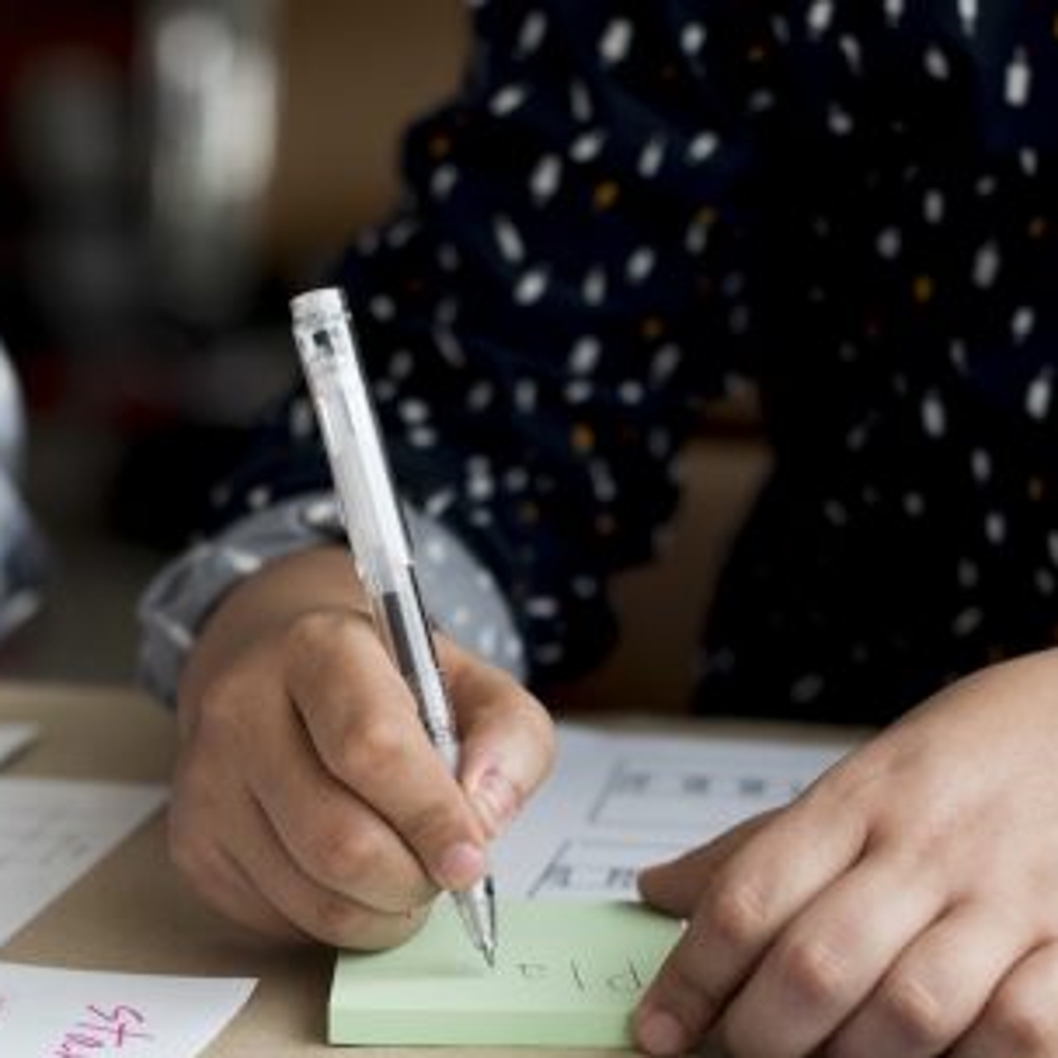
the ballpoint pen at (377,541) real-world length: 14.3 cm
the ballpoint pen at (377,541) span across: 1.2 cm
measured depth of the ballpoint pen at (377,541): 87.6 cm
